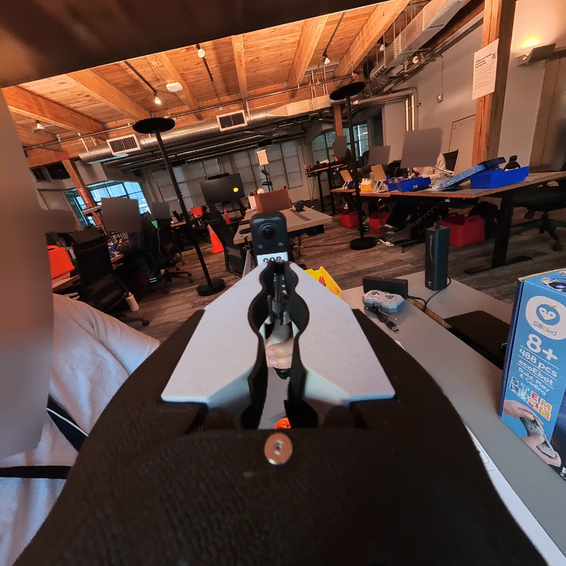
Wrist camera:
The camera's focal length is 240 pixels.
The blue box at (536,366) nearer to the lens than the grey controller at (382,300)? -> Yes.
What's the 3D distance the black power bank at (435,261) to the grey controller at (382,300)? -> The actual distance between the black power bank at (435,261) and the grey controller at (382,300) is close to 18.8 cm.
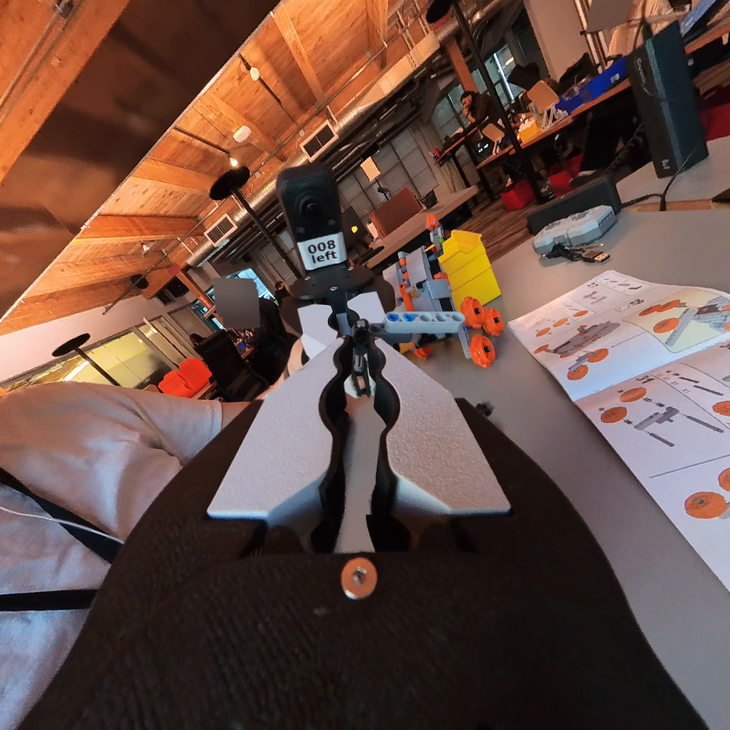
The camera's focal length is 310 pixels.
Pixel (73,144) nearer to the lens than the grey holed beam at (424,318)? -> No.
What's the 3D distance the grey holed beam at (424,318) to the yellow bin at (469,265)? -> The actual distance between the grey holed beam at (424,318) and the yellow bin at (469,265) is close to 36.9 cm.
